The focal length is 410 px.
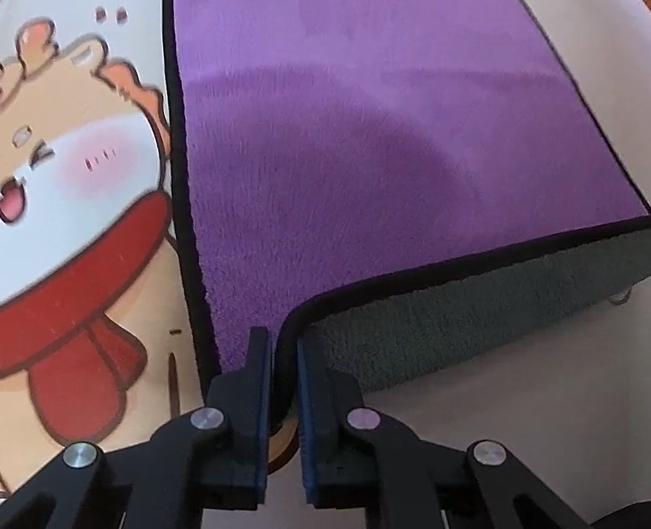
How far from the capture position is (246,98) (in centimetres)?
18.6

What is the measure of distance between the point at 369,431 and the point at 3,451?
0.16 meters

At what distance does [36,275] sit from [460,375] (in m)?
0.20

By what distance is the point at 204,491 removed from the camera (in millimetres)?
63

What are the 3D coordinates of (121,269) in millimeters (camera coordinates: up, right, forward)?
(-3, -86, 158)

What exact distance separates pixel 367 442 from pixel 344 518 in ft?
0.37

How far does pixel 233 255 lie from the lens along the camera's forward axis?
0.17m

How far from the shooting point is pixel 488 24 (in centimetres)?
24.9

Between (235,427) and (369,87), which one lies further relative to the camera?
(369,87)

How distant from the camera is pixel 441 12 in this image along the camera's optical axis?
239 millimetres

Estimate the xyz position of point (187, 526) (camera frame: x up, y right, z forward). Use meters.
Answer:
(-0.040, -0.019, 0.050)

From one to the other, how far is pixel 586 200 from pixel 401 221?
0.469 ft

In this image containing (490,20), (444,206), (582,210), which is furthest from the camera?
(490,20)

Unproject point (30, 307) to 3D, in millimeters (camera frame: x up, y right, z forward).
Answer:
(-21, -127, 143)

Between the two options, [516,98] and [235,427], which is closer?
[235,427]

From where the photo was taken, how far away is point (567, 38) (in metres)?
0.28

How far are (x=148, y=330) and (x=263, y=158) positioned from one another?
9.2 centimetres

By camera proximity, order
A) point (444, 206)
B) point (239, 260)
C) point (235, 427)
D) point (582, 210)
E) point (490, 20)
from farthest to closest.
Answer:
point (490, 20)
point (582, 210)
point (444, 206)
point (239, 260)
point (235, 427)

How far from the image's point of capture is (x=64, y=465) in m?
0.05

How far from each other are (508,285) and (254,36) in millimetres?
180

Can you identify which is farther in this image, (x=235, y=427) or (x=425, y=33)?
(x=425, y=33)

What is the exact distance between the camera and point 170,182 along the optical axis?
0.17 metres

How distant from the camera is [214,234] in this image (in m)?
0.17
